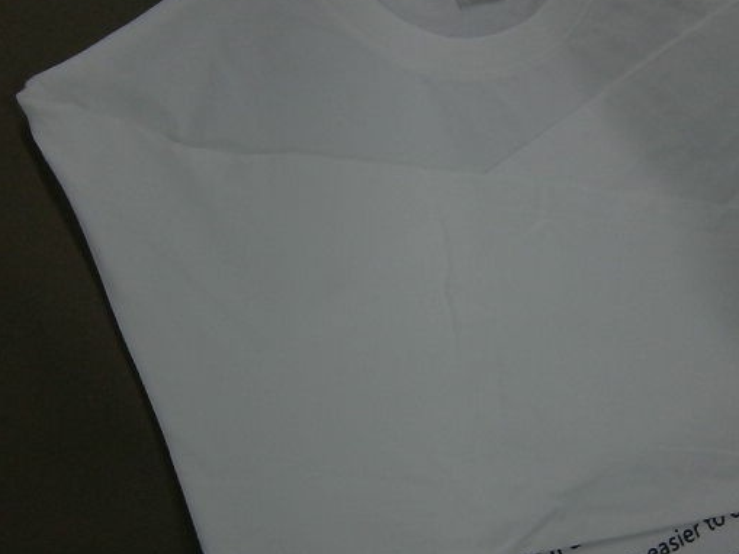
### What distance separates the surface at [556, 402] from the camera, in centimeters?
The camera is 33.4 centimeters from the surface at [556, 402].

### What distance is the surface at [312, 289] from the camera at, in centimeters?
It's 33.2 centimeters away.

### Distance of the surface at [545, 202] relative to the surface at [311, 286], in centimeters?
Somewhere around 13.2 centimeters.

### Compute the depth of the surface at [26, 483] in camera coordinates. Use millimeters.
About 295 millimeters.

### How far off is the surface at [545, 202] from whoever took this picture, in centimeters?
Depth: 36.0 centimeters.

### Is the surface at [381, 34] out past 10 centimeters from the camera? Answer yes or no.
yes

